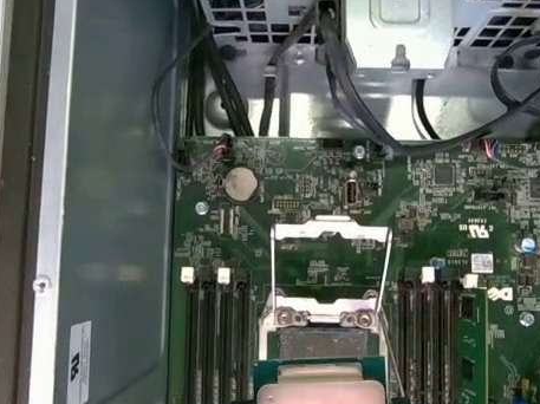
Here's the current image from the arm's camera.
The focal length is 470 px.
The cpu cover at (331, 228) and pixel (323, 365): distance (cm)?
9.5
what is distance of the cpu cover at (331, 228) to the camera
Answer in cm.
23.9
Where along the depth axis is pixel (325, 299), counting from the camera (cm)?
27.3
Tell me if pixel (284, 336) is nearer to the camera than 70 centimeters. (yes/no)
Yes.
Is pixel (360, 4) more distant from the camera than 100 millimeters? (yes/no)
Yes.
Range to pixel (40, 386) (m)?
0.129
